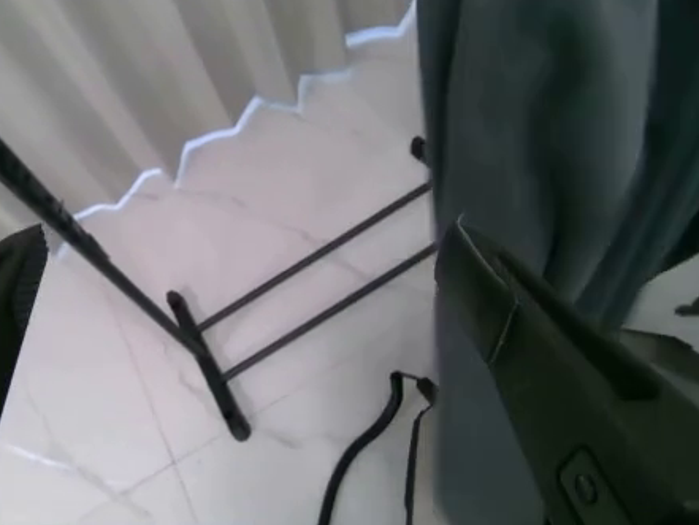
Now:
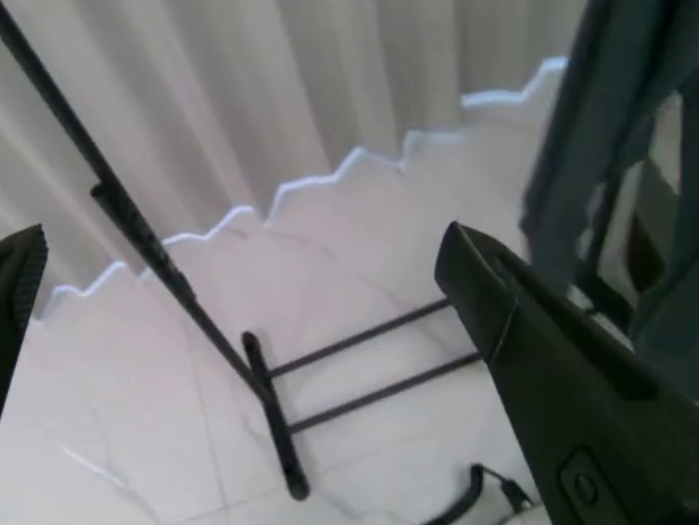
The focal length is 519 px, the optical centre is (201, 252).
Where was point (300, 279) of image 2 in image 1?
[216, 233]
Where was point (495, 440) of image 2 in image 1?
[410, 350]
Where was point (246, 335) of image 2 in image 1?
[171, 294]
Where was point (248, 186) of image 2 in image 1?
[153, 149]
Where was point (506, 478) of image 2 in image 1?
[420, 377]
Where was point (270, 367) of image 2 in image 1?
[198, 321]
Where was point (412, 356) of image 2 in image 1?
[329, 287]
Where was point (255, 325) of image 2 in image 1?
[179, 284]
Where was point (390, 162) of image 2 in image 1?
[288, 108]
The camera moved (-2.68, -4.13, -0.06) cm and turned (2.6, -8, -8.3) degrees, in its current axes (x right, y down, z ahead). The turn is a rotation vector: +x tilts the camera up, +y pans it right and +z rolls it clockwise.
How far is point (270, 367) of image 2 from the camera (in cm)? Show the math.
Same point in image 1: (198, 321)
Lens distortion: small
With the camera's turn undone = (198, 321) rotated by (-2.6, 8, 8.3) degrees = (259, 350)
Shift in y = 350 - 367 = -17 px
Pixels from centre = 350 - 252 = 98 px
Depth = (focal length * move down - pixels from centre * move ahead) / shift = (519 * (-4.13) - 98 * (-0.06)) / (-17) = (-2143.47 - (-5.88)) / (-17) = -2137.59 / (-17) = 125.7 cm
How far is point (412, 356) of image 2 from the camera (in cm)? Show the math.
Same point in image 1: (329, 287)
Lens distortion: small
With the camera's turn undone = (329, 287) rotated by (-2.6, 8, 8.3) degrees = (401, 337)
Shift in y = 337 - 356 = -19 px
Pixels from centre = 337 - 252 = 85 px
Depth = (focal length * move down - pixels from centre * move ahead) / shift = (519 * (-4.13) - 85 * (-0.06)) / (-19) = (-2143.47 - (-5.1)) / (-19) = -2138.37 / (-19) = 112.5 cm
